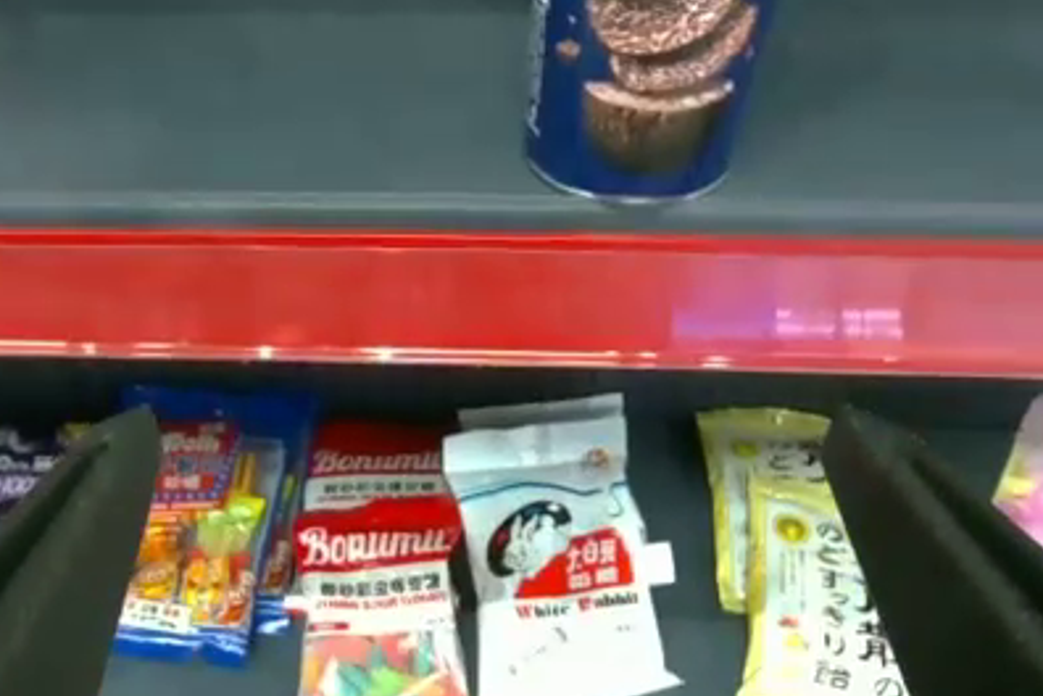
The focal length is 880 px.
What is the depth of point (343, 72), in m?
0.331
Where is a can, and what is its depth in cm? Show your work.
Pixel: (643, 54)
Endpoints: (530, 97), (744, 97)
Size in pixels = 744 - 530 = 214 px
Actual size ≈ 6.0 cm
Depth = focal length × actual size / size in pixels = 880 × 6.0 / 214 = 24.7 cm
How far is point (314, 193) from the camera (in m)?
0.276
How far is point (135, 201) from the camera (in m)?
0.273
